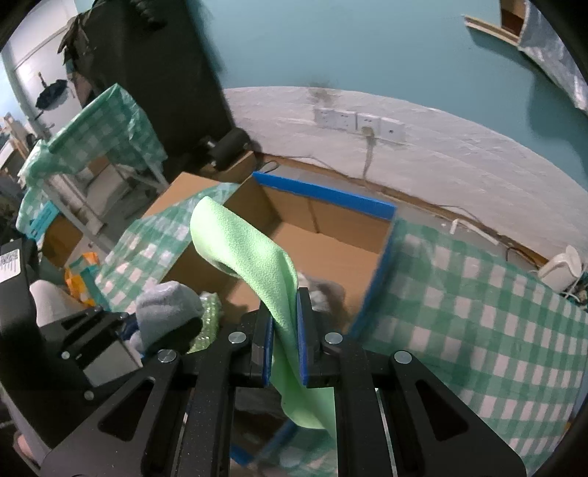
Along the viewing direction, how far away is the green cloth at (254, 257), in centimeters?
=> Roughly 11.1 cm from the viewpoint.
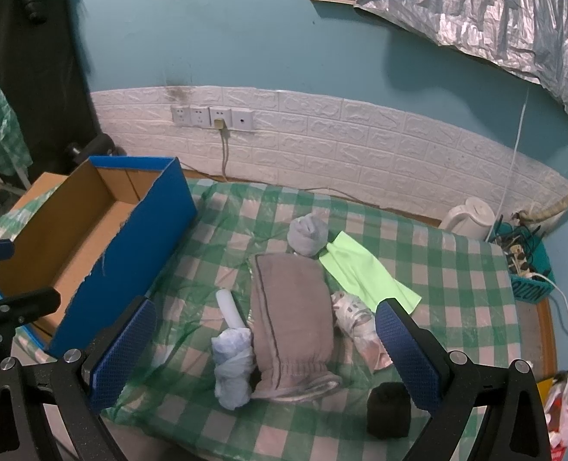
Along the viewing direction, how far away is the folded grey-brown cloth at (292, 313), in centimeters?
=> Roughly 29.3 cm from the viewpoint.
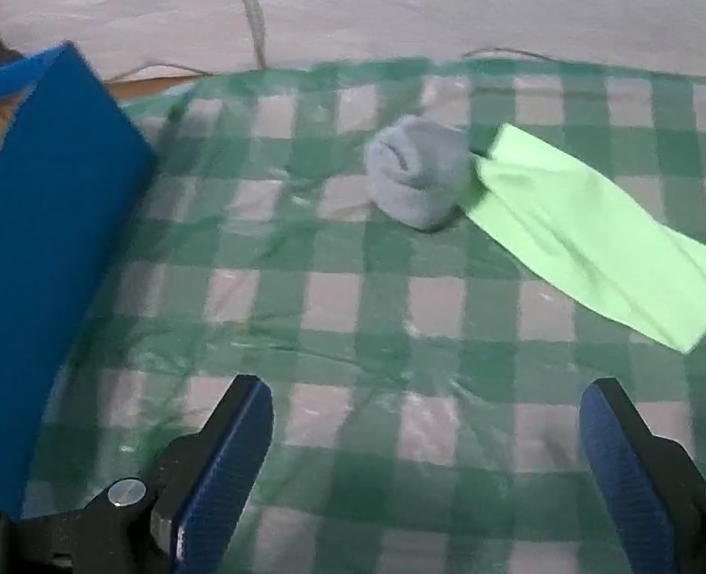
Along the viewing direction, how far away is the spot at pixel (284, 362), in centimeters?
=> Roughly 28.5 cm from the viewpoint.
